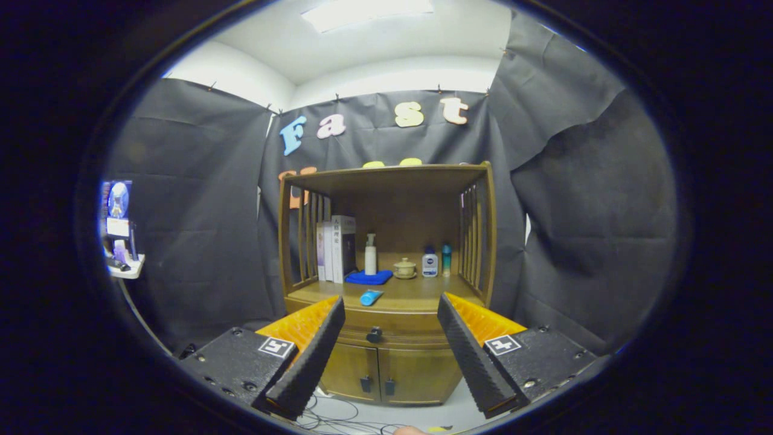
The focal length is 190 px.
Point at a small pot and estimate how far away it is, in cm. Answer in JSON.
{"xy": [403, 267], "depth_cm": 68.6}
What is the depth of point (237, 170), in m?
0.956
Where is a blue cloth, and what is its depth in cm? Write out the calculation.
Location: (358, 278)
Edge pixels: (345, 278), (390, 277)
Span in pixels = sqrt((390 - 345)^2 + (278 - 277)^2) = 45 px
Actual span: about 15.9 cm
Depth = focal length * actual span / span in pixels = 190 * 15.9 / 45 = 67.1 cm
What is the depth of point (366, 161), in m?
1.205
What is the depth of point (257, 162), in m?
1.117
